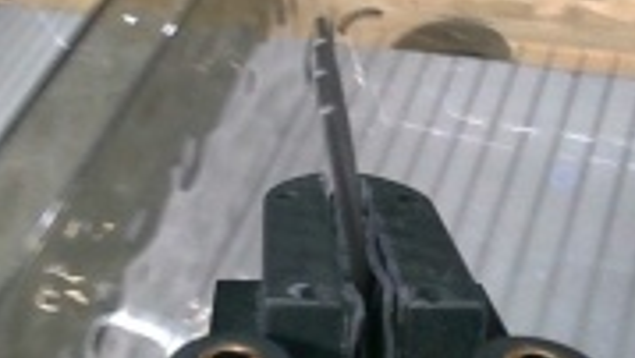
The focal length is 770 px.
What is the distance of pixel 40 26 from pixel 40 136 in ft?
0.529

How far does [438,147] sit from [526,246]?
46mm

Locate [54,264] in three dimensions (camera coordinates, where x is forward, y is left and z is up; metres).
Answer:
(0.180, 0.063, -0.020)

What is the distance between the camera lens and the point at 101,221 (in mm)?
193

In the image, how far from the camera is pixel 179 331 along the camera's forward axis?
0.233 m

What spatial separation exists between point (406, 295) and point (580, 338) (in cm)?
14.9

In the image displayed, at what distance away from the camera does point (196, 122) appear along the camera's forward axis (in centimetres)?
22.5

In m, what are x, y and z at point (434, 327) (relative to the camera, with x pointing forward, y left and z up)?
(0.074, -0.011, -0.014)

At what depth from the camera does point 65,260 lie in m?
0.183

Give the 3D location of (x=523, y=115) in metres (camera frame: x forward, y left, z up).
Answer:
(0.254, -0.066, 0.021)

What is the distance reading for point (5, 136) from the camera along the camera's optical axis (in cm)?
19.5

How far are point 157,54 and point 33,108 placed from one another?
0.036 m

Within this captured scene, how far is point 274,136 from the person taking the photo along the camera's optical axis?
0.878ft

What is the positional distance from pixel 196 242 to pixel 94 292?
4.8 cm

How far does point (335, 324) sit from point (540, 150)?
18.5 cm

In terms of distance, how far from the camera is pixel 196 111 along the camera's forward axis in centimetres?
22.4

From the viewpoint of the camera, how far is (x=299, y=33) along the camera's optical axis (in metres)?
0.272

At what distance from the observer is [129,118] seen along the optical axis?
7.71 inches
